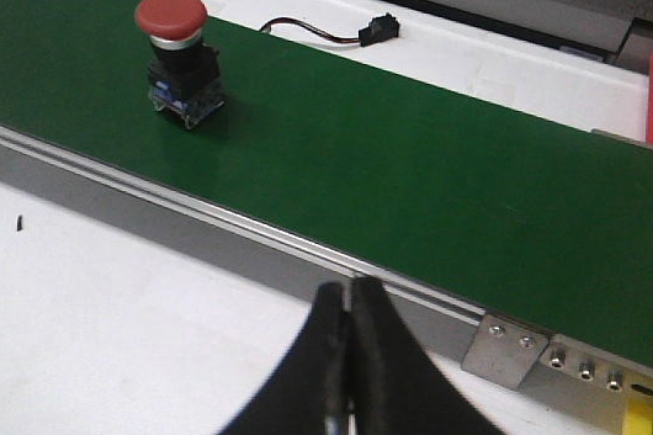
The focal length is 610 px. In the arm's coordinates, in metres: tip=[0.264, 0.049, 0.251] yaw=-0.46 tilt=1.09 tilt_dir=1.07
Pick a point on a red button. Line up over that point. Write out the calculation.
Red button: at (166, 15)
Where the gripper would land: below the image
Gap right in the image ≈ -0.090 m
Gap up in the image ≈ 0.216 m
Image right, in the arm's axes = (cos(yaw), sin(yaw)) = (cos(-0.46), sin(-0.46)) = (0.896, -0.444)
Image up, in the arm's axes = (-sin(yaw), cos(yaw)) = (0.444, 0.896)
Move = gap right × image right + gap up × image up = -0.090 × (0.896, -0.444) + 0.216 × (0.444, 0.896) = (0.015, 0.233) m
New position = tip + move = (0.264, 0.049) + (0.015, 0.233) = (0.279, 0.282) m
Distance to move = √(0.015² + 0.233²) = 0.233 m
Lined up before the move (within 0.02 m)? 0.233 ≥ 0.02, so no
